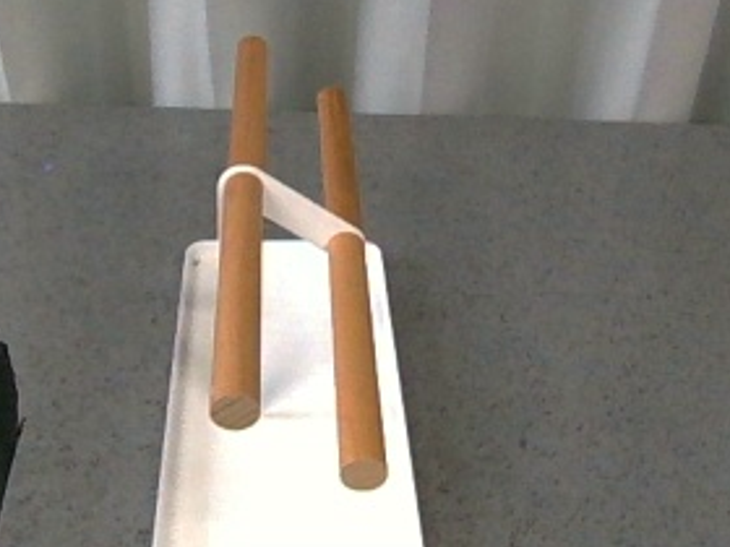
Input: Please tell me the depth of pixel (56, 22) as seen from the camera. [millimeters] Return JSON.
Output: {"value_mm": 698}
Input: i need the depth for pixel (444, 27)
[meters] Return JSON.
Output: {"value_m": 0.695}
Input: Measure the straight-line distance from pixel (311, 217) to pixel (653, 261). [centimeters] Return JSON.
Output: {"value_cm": 26.9}
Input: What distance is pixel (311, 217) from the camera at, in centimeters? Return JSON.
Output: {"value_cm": 41.3}
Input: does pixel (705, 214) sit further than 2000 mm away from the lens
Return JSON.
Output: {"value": false}
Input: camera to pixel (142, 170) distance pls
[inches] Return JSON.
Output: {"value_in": 25.7}
